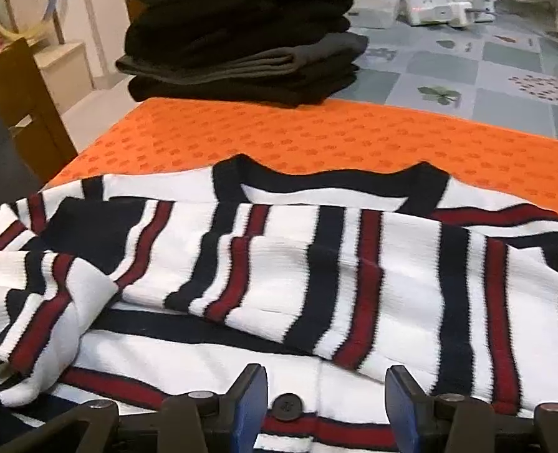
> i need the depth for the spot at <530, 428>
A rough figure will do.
8 cm
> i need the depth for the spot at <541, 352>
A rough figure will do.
23 cm
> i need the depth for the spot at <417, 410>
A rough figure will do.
9 cm
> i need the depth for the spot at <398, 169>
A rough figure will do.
40 cm
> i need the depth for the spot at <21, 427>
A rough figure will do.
24 cm
